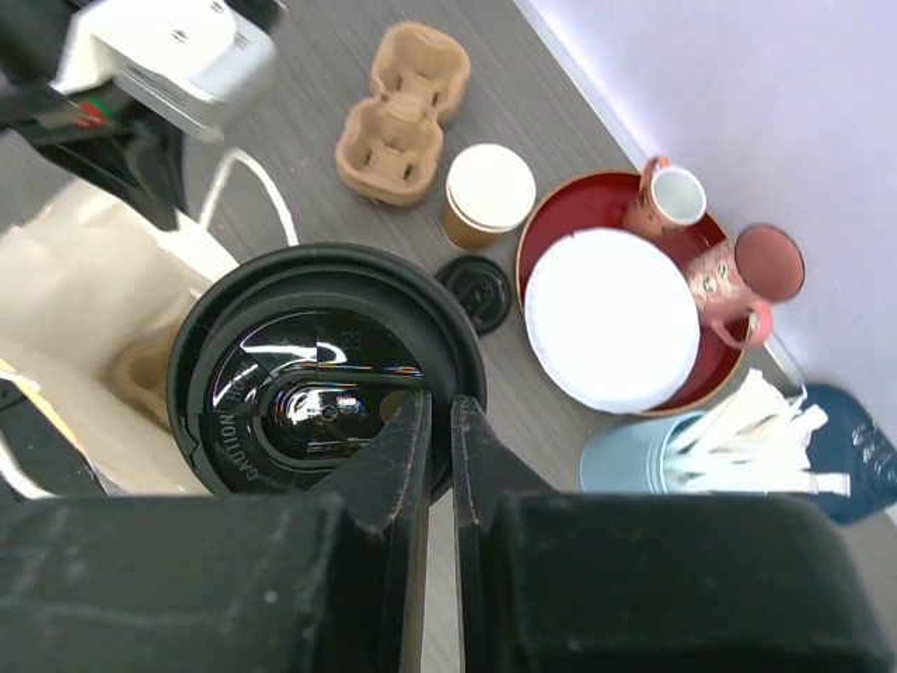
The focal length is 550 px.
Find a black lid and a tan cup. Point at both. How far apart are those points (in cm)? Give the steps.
Black lid: pixel (474, 279), depth ≈ 57.8 cm
Tan cup: pixel (491, 185), depth ≈ 54.3 cm
Gap in the image plane ≈ 9.1 cm
Depth gap = 57.8 − 54.3 = 3.5 cm
Distance = √(gap in the image plane² + depth gap²) = √(9.1² + 3.5²) = 9.7 cm
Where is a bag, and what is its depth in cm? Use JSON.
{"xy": [101, 288], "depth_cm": 37.6}
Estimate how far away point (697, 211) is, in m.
0.607
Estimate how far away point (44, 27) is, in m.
0.210
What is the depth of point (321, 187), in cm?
61.7
